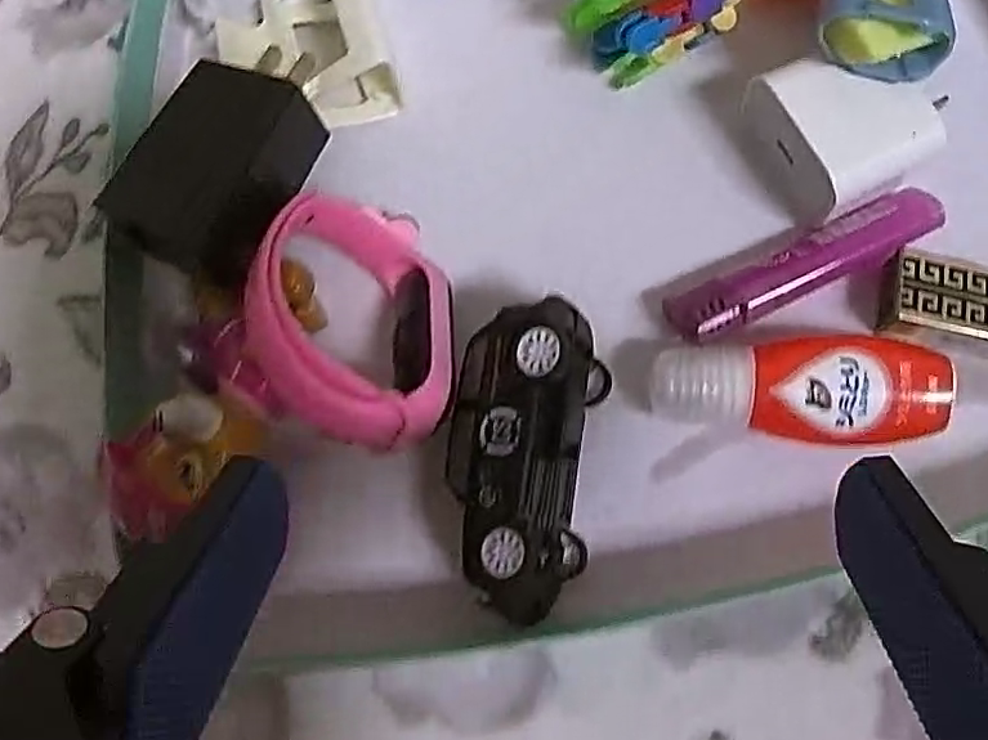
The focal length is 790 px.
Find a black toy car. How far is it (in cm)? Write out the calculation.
Location: (524, 458)
Edges: (499, 613), (543, 298)
Apparent span = sqrt((543 - 499)**2 + (613 - 298)**2) = 318 px
True span ~ 7.0 cm
Distance from the camera = focal length * true span / apparent span = 790 * 7.0 / 318 = 17.4 cm
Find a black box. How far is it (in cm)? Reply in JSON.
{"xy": [213, 156], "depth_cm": 17.8}
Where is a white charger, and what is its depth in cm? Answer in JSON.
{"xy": [837, 137], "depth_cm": 19.3}
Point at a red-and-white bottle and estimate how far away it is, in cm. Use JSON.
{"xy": [805, 390], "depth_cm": 17.7}
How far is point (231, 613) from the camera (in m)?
0.09
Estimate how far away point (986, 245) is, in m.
0.21
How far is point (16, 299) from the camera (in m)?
0.21
